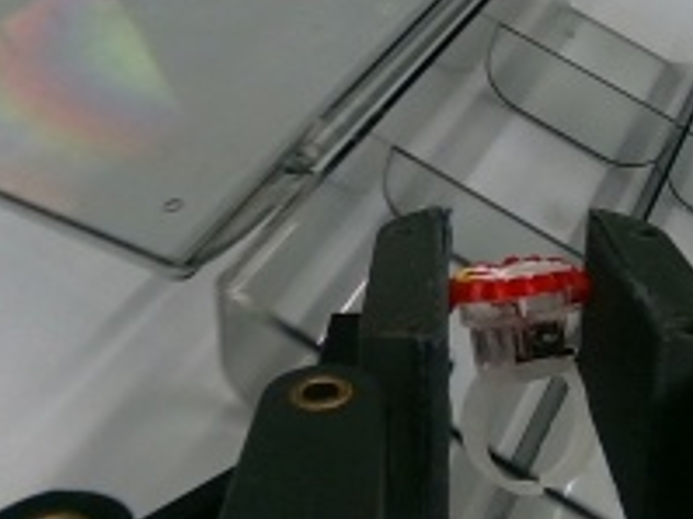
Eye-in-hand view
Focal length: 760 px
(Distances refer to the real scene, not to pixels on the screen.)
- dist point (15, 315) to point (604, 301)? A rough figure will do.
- Roughly 128 mm in a straight line.
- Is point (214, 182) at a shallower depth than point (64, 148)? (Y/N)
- Y
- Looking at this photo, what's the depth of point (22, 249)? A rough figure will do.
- It's about 177 mm away.
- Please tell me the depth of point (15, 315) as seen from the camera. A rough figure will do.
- Estimated at 169 mm.
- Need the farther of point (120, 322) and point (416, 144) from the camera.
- Probably point (416, 144).
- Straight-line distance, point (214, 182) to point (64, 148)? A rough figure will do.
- They're about 49 mm apart.
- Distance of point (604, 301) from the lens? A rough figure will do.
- Around 89 mm.
